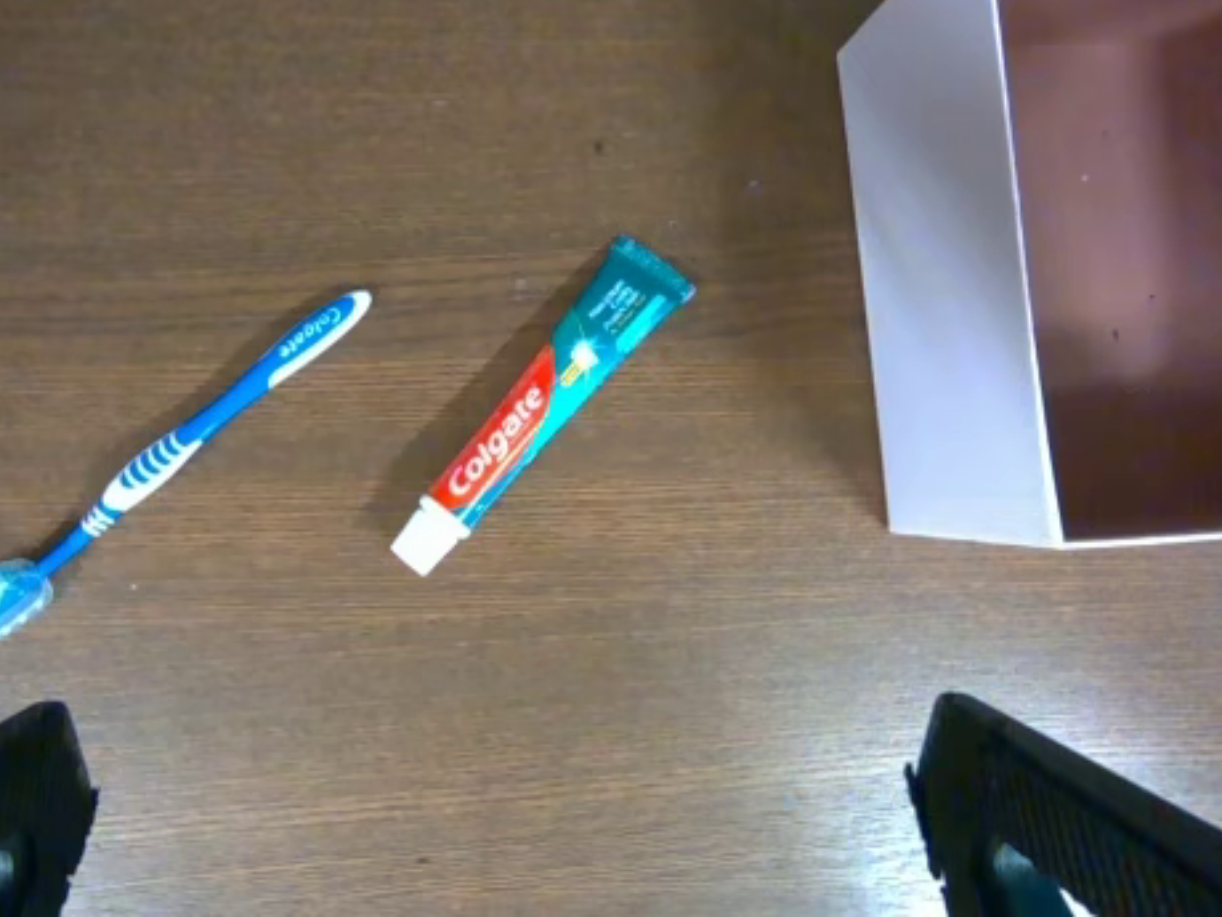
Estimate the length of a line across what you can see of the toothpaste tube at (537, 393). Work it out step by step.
Actual size ≈ 14.4 cm
Edges: (393, 548), (662, 260)
Apparent size = √((662 - 393)² + (548 - 260)²) = 394 px
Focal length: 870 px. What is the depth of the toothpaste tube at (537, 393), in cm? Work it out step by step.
Depth = focal length × actual size / apparent size = 870 × 14.4 / 394 = 31.8 cm
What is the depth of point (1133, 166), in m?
0.34
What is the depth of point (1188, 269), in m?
0.34
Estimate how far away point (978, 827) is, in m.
0.08
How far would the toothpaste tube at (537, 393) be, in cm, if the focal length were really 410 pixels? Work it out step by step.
Depth = focal length × actual size / apparent size = 410 × 14.4 / 394 = 15.0 cm
